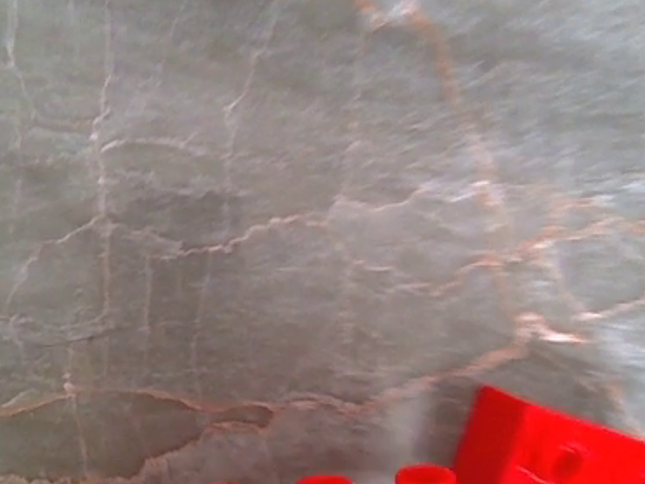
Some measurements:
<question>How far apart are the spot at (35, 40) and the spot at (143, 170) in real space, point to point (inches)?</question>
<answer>about 1.1 inches</answer>
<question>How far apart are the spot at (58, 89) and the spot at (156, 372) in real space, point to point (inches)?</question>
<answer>about 2.1 inches</answer>
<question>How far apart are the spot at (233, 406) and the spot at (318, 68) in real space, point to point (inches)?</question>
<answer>about 2.5 inches</answer>
